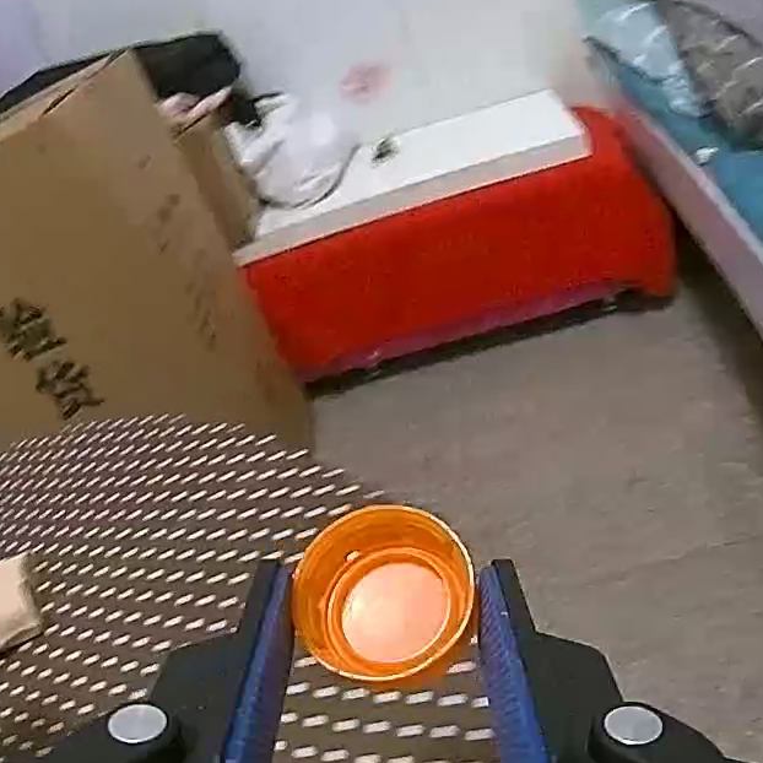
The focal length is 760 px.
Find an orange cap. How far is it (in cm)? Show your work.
Pixel: (385, 602)
Opposite edges: (384, 506), (384, 686)
Size in pixels = 686 − 506 = 180 px
Physical size ≈ 2.9 cm
Depth = focal length × physical size ÷ size in pixels = 760 × 2.9 ÷ 180 = 12.2 cm
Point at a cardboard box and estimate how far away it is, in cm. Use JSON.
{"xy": [59, 270], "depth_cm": 97.8}
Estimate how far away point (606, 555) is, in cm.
107.0
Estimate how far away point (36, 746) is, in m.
0.27
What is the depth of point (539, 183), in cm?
127.3
